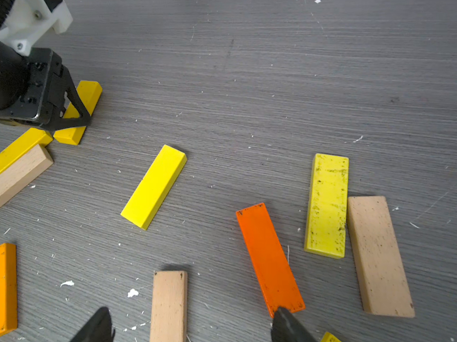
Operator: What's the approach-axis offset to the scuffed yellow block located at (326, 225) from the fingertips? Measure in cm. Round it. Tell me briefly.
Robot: Looks like 11 centimeters.
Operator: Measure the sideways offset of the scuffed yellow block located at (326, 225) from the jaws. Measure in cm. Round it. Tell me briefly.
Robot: For the scuffed yellow block located at (326, 225): 11 centimeters right.
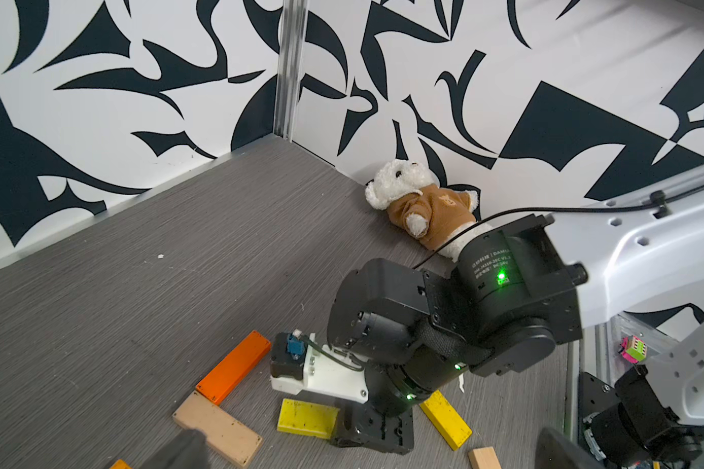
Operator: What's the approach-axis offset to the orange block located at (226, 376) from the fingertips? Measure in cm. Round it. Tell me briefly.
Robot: Looks like 23 centimeters.
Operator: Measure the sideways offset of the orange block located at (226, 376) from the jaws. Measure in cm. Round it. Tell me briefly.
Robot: For the orange block located at (226, 376): 15 centimeters left.
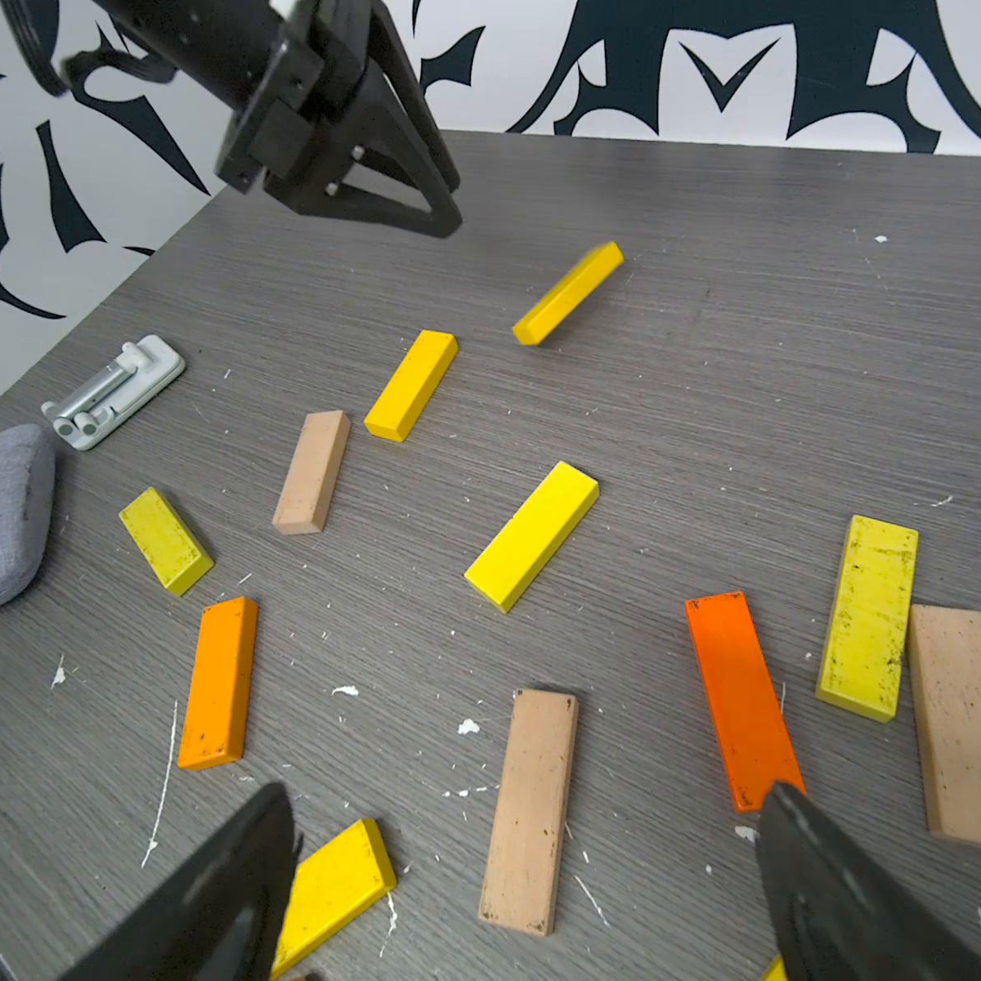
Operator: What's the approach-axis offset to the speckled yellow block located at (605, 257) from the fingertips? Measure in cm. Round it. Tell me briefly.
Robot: Looks like 38 centimeters.
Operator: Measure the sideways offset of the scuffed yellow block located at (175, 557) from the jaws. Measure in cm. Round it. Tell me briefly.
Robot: For the scuffed yellow block located at (175, 557): 25 centimeters left.
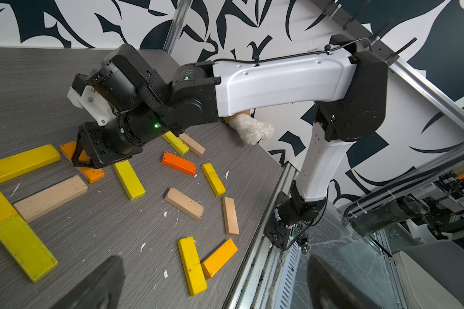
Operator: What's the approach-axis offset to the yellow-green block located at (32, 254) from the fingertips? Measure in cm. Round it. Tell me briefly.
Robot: Looks like 11 centimeters.
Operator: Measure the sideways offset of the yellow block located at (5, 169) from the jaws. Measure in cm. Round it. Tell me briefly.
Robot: For the yellow block located at (5, 169): 31 centimeters left.
